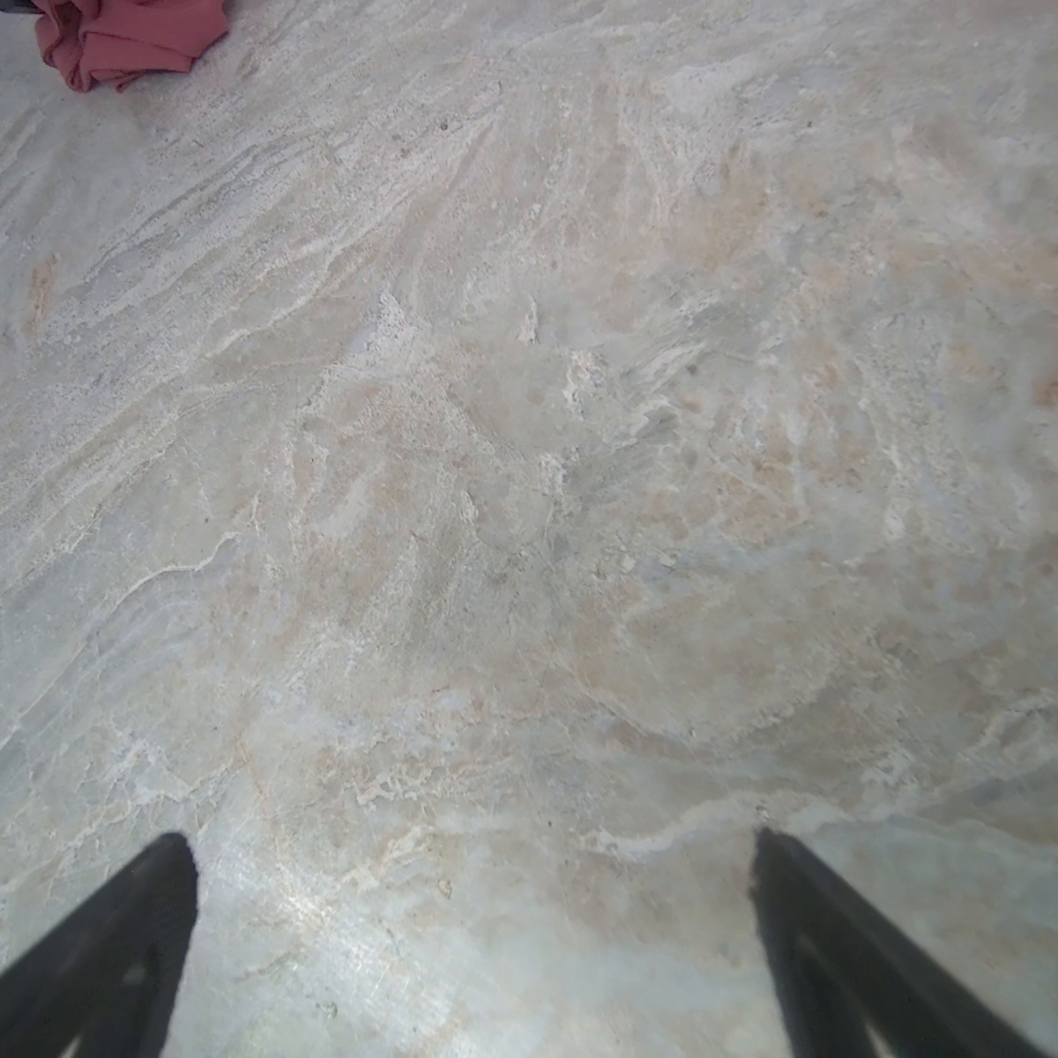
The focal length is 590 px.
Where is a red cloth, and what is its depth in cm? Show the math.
Position in the image: (105, 41)
Edges: (40, 45), (208, 45)
Apparent size = 208 - 40 = 168 px
Real size ≈ 11.7 cm
Depth = focal length * real size / apparent size = 590 * 11.7 / 168 = 41.1 cm
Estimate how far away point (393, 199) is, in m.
0.333
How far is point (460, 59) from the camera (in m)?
0.353
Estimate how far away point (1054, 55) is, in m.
0.271
